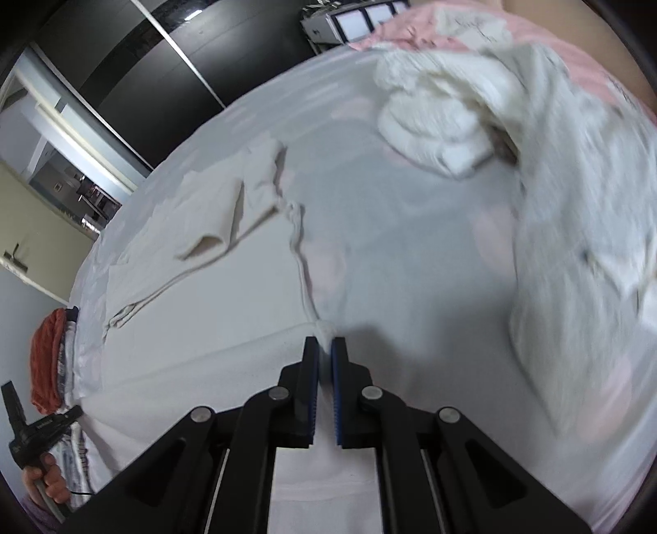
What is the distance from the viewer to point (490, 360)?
0.434 ft

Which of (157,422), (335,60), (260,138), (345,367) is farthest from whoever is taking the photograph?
(335,60)

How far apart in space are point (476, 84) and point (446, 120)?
48 mm

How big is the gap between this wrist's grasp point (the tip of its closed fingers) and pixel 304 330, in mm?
68

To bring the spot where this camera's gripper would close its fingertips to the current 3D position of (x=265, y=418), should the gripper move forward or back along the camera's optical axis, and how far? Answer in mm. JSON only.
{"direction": "back", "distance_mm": 64}

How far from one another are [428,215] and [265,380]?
0.192m

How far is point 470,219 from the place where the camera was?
18.0 cm

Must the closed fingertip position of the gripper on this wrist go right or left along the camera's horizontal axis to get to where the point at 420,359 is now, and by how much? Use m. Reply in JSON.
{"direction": "right", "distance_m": 0.062}

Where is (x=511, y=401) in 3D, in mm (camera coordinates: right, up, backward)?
(118, -79, -114)

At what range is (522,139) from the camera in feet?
0.443

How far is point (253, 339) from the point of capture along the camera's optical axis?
8.28 inches

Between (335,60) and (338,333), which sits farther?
(335,60)

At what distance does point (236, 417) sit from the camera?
0.069 metres

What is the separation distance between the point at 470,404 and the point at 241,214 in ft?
1.009

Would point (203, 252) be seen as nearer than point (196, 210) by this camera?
Yes

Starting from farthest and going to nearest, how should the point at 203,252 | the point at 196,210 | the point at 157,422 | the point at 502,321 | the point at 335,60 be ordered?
the point at 335,60 > the point at 196,210 > the point at 203,252 > the point at 157,422 > the point at 502,321

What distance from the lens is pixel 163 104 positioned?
108.9 centimetres

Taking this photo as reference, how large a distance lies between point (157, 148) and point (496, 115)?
6.354 feet

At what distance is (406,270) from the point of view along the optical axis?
0.605ft

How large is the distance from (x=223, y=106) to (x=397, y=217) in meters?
1.666

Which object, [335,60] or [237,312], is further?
[335,60]

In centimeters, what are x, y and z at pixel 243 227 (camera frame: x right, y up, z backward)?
(-9.8, 5.9, -28.5)

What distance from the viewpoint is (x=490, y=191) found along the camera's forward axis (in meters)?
0.181

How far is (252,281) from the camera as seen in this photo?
241mm

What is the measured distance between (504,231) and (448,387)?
12.8cm

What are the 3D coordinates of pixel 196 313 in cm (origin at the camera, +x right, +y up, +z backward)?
(-14.4, -4.1, -25.5)

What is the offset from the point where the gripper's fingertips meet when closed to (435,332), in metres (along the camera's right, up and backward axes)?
(0.073, -0.001, -0.027)
